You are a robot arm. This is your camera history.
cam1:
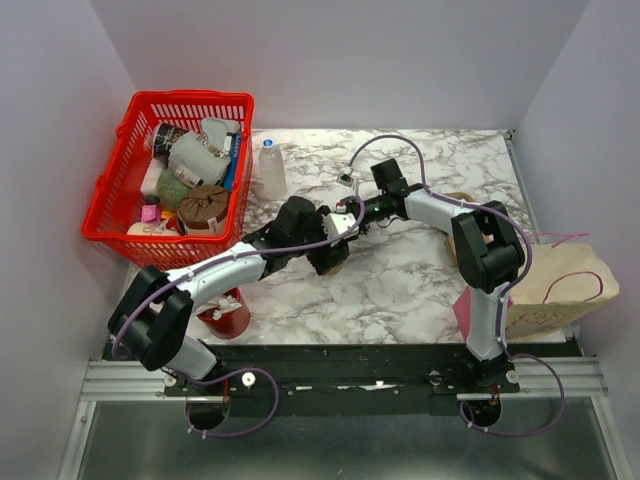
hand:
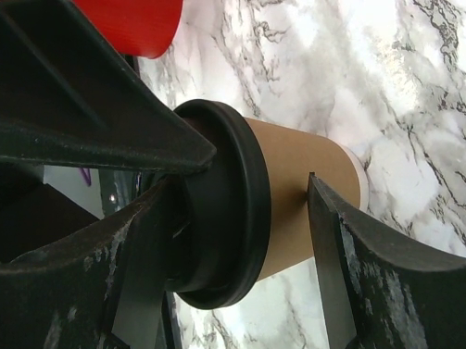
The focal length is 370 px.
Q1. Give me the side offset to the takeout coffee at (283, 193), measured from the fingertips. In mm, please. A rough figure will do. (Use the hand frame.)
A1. Right 16 mm.

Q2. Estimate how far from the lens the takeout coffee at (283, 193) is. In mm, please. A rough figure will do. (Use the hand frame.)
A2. 140 mm.

